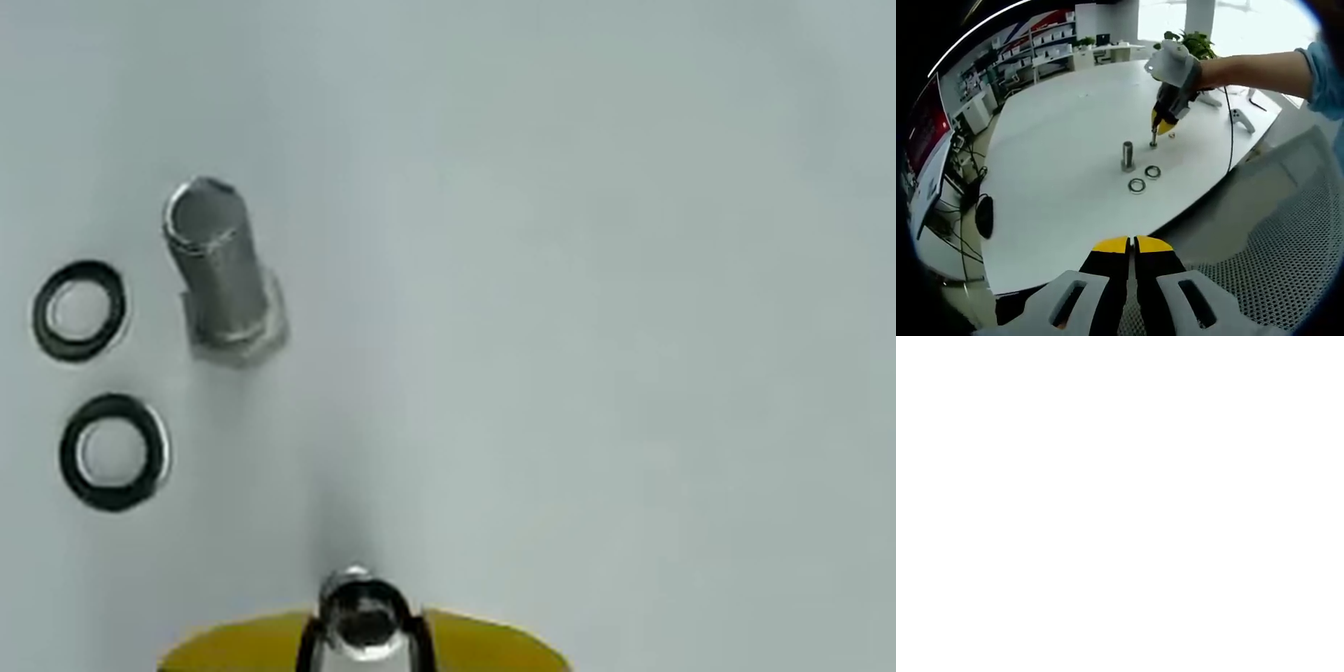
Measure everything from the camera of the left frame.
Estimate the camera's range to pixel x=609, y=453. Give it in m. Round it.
It's roughly 0.19 metres from the lens.

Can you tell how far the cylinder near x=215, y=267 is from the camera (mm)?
124 millimetres or so.

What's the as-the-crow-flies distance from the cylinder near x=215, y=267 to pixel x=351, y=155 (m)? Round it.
0.10 metres or so.

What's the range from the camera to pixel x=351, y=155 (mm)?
Pixel x=351, y=155 sits about 212 millimetres away.

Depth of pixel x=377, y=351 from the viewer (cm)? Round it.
Roughly 19 centimetres.

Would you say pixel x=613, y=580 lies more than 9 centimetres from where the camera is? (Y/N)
Y.

